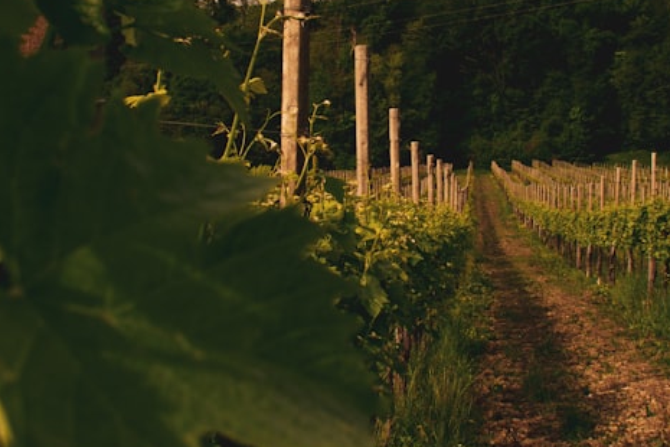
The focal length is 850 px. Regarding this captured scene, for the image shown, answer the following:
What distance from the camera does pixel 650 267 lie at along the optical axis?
14.9 metres

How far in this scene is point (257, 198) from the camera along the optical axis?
0.43 m

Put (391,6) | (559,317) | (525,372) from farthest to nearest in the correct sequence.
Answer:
(391,6) > (559,317) > (525,372)

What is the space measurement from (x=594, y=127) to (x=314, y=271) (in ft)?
238

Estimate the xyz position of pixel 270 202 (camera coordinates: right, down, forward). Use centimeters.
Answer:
(-27, -9, 356)

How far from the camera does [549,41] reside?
240 feet

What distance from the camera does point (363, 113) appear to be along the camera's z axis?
1001 centimetres

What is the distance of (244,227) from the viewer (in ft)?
1.42

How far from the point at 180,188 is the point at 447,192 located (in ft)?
82.8

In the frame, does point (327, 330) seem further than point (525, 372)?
No

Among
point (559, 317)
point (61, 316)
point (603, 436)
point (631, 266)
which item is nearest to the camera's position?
point (61, 316)

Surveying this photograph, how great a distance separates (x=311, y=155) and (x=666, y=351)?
8.91 meters

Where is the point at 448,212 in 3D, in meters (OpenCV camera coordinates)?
(2.23, -0.22, 16.45)

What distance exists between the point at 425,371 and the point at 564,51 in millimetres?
69692

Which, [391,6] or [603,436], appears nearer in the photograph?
[603,436]

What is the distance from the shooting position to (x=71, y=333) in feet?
1.16

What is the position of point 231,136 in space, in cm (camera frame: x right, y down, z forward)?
(-24, -20, 197)

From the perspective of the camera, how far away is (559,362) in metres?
10.9

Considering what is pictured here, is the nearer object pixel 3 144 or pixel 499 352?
pixel 3 144

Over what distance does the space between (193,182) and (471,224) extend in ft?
91.5

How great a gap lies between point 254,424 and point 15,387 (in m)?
0.10

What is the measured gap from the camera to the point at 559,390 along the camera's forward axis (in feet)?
30.8

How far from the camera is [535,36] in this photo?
238ft
